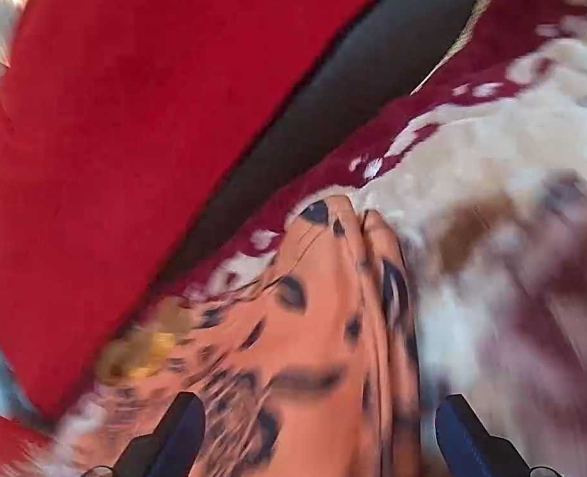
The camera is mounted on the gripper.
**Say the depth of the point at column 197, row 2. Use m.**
Approx. 0.362 metres.

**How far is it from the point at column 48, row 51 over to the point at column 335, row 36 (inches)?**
Approx. 17.1 inches.

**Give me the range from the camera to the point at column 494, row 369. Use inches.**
Approx. 5.4 inches.

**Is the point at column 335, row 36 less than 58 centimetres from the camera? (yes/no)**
Yes.

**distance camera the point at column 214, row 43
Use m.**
Approx. 0.372 metres.

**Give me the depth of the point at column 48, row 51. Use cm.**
Approx. 46.2 centimetres.

